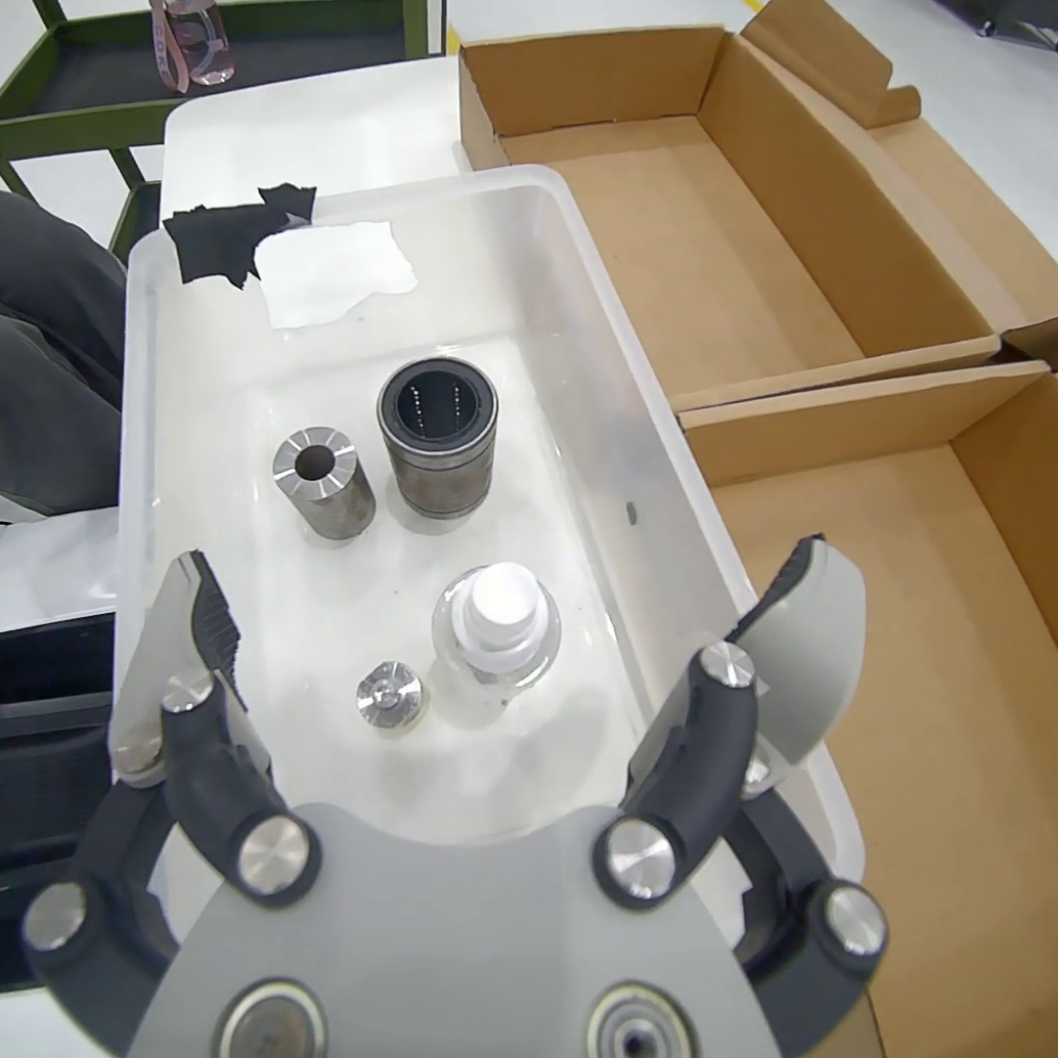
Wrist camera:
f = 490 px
Q: Can u tell how long the grey metal cylinder seen at column 316, row 463 is
A: Roughly 5.8 centimeters.
Q: How much is the width of the grey metal cylinder seen at column 316, row 463?
A: Roughly 3.5 centimeters.
